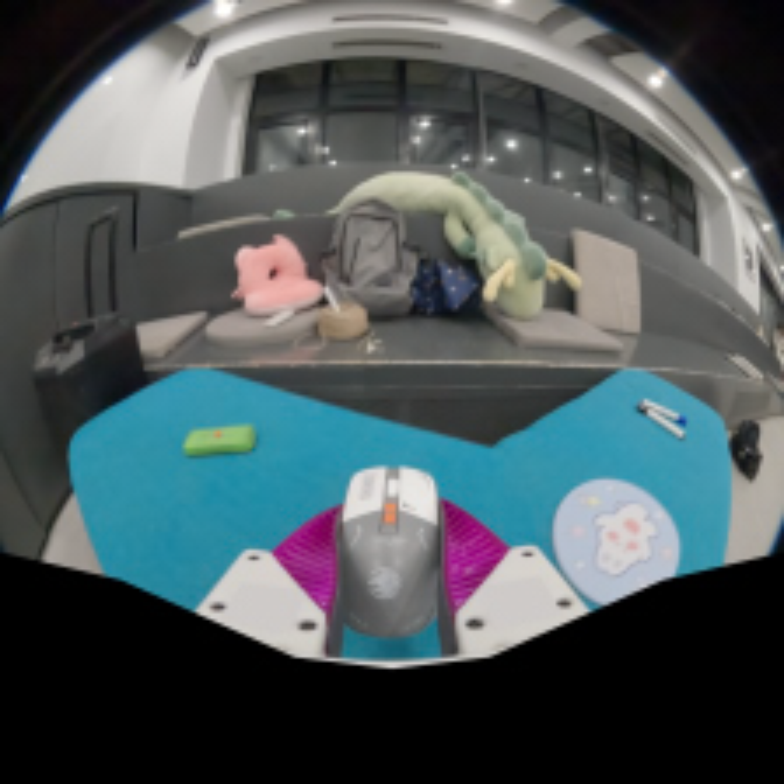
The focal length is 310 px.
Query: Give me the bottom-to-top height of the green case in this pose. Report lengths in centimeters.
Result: It's 2.3 cm tall.
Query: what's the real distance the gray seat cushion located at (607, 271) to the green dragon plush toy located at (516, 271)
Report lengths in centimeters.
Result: Straight line: 69.3 cm.
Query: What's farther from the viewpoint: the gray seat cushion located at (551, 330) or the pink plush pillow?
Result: The pink plush pillow.
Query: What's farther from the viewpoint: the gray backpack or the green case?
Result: The gray backpack lies farther out.
